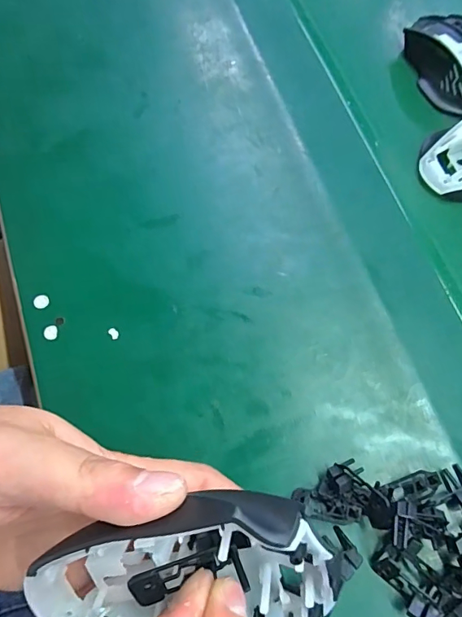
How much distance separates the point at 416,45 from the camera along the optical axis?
41.7cm

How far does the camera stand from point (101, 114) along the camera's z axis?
16.17 inches

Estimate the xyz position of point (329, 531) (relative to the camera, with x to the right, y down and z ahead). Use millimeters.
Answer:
(62, 139, 269)

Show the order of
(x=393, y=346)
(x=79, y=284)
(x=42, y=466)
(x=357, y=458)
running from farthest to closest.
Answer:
(x=79, y=284), (x=393, y=346), (x=357, y=458), (x=42, y=466)

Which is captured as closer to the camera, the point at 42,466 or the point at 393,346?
the point at 42,466

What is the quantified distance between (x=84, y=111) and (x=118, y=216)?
0.109 m

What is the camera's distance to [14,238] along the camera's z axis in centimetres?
36.8

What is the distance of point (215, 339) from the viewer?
1.063 ft

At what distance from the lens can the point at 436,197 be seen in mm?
369

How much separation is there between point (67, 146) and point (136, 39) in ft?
0.434

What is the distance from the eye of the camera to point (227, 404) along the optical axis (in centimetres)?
30.6

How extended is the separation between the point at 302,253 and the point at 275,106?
0.468ft

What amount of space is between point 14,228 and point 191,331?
164mm

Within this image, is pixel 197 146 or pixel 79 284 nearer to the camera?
pixel 79 284

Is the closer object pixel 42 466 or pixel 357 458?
pixel 42 466

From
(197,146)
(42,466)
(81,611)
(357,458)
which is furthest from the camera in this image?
(197,146)

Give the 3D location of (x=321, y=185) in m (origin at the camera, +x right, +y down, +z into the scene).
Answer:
(0.075, -0.099, 0.374)

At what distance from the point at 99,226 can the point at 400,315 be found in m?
0.238

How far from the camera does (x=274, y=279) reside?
1.118ft

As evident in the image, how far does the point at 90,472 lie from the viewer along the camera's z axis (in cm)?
15.6

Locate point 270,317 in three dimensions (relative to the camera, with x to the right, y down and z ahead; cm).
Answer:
(2.9, 0.7, 32.7)

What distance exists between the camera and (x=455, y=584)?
0.794 ft

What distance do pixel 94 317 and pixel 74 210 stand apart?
0.094 meters
